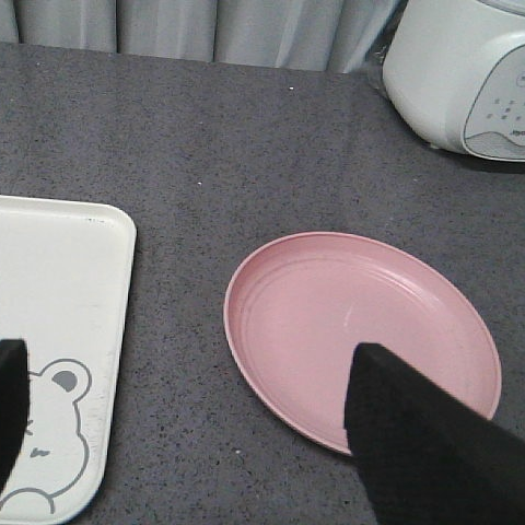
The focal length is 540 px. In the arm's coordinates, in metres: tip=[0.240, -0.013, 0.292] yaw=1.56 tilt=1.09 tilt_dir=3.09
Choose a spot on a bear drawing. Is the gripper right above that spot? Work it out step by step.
Bear drawing: pixel (54, 456)
Spot straight below the gripper: below the picture
Error right in the picture ≈ -0.060 m
Error up in the picture ≈ 0.065 m
Picture right, in the arm's axes = (cos(yaw), sin(yaw)) = (cos(1.56), sin(1.56)) = (0.011, 1.000)
Picture up, in the arm's axes = (-sin(yaw), cos(yaw)) = (-1.000, 0.011)
Move = error right * picture right + error up * picture up = -0.060 * (0.011, 1.000) + 0.065 * (-1.000, 0.011) = (-0.066, -0.059) m
New position = tip + move = (0.240, -0.013) + (-0.066, -0.059) = (0.174, -0.072) m
Distance to move = sqrt((-0.066)^2 + (-0.059)^2) = 0.089 m
Lined up (within 0.02 m)? 0.089 >= 0.02, so no
